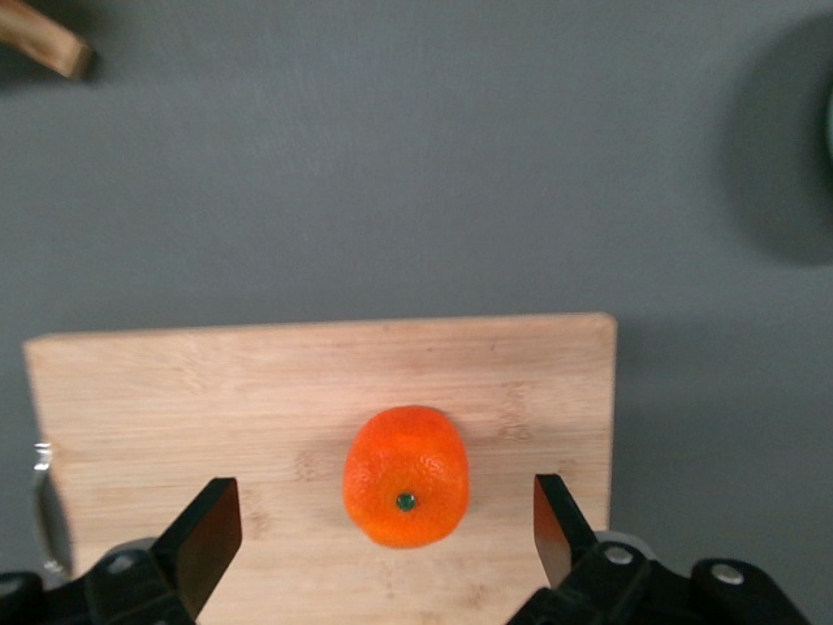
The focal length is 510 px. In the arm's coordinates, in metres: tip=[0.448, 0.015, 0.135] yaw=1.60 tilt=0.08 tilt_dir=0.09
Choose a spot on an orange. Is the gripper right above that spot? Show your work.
Orange: pixel (406, 468)
Spot straight below the gripper: (401, 389)
Error right in the picture ≈ 0.003 m
Error up in the picture ≈ -0.023 m
Picture right, in the arm's axes = (cos(yaw), sin(yaw)) = (cos(1.60), sin(1.60)) = (-0.029, 1.000)
Picture up, in the arm's axes = (-sin(yaw), cos(yaw)) = (-1.000, -0.029)
Move = error right × picture right + error up × picture up = 0.003 × (-0.029, 1.000) + (-0.023) × (-1.000, -0.029) = (0.023, 0.004) m
New position = tip + move = (0.448, 0.015) + (0.023, 0.004) = (0.471, 0.019) m
Distance to move = √(0.023² + 0.004²) = 0.023 m
Lined up (within 0.02 m)? 0.023 ≥ 0.02, so no
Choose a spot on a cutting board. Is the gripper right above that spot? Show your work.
Cutting board: pixel (154, 413)
Spot straight below the gripper: (401, 389)
Error right in the picture ≈ -0.143 m
Error up in the picture ≈ -0.011 m
Picture right, in the arm's axes = (cos(yaw), sin(yaw)) = (cos(1.60), sin(1.60)) = (-0.029, 1.000)
Picture up, in the arm's axes = (-sin(yaw), cos(yaw)) = (-1.000, -0.029)
Move = error right × picture right + error up × picture up = -0.143 × (-0.029, 1.000) + (-0.011) × (-1.000, -0.029) = (0.015, -0.143) m
New position = tip + move = (0.448, 0.015) + (0.015, -0.143) = (0.463, -0.128) m
Distance to move = √(0.015² + (-0.143)²) = 0.144 m
Lined up (within 0.02 m)? 0.144 ≥ 0.02, so no
